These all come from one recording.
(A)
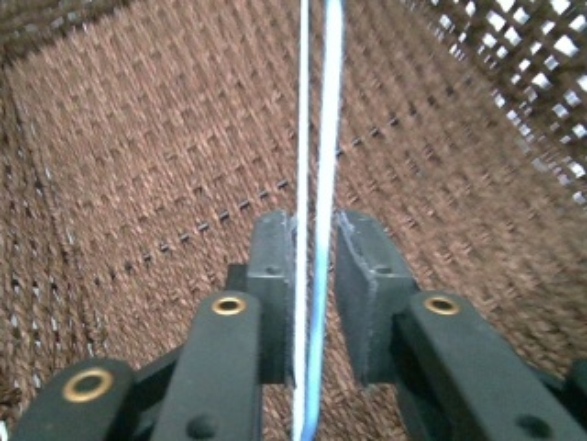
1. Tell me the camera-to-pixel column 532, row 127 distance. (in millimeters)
about 212 mm
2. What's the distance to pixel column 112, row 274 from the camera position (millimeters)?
about 214 mm
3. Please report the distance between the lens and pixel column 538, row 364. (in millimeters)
about 183 mm
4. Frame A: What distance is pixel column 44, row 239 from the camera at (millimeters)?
about 208 mm
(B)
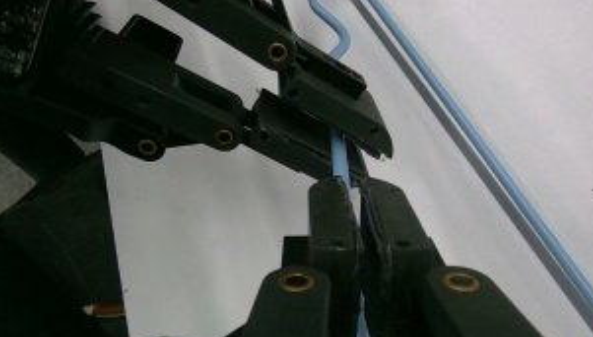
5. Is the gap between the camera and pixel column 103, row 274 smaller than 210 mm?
nope
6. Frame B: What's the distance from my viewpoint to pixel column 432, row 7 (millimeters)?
about 207 mm
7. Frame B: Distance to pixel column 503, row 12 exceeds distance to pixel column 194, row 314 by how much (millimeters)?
about 26 mm
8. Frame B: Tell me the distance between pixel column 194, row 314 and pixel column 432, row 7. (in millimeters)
about 176 mm
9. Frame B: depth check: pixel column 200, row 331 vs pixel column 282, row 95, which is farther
pixel column 200, row 331
